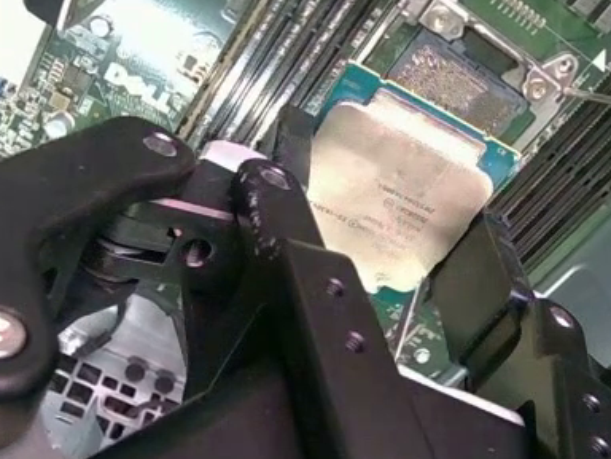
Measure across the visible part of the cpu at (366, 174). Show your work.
Actual span ≈ 4.2 cm
Edges: (311, 141), (462, 233)
Span in pixels = sqrt((462 - 311)^2 + (233 - 141)^2) = 177 px
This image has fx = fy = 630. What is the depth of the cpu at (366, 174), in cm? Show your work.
Depth = focal length * actual span / span in pixels = 630 * 4.2 / 177 = 14.9 cm
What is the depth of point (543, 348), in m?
0.11
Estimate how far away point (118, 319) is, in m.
0.32
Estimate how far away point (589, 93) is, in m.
0.24
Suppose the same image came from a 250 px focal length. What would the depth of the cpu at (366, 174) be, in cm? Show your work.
Depth = focal length * actual span / span in pixels = 250 * 4.2 / 177 = 5.9 cm
